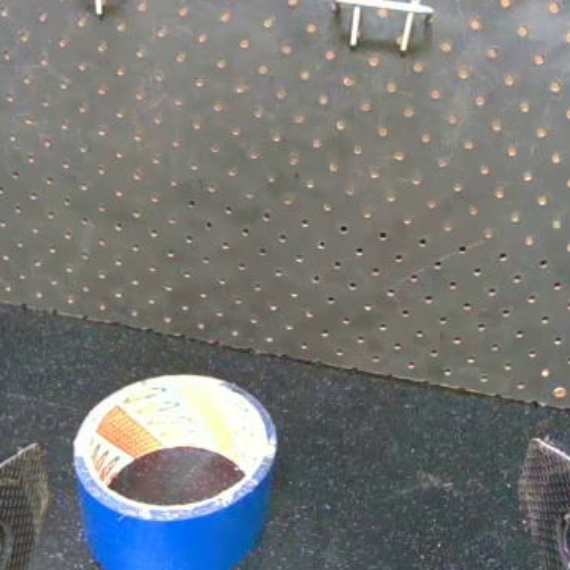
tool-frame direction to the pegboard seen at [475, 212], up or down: Down.
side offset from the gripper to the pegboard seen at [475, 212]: Right 113 mm.
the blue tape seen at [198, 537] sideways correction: Left 36 mm.
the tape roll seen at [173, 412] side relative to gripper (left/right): Left.
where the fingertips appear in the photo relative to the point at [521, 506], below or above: Above.
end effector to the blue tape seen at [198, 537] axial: 62 mm.
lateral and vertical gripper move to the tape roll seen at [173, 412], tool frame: Left 62 mm, down 112 mm.
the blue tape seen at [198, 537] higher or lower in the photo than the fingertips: Lower.
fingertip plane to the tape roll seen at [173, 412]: 135 mm.
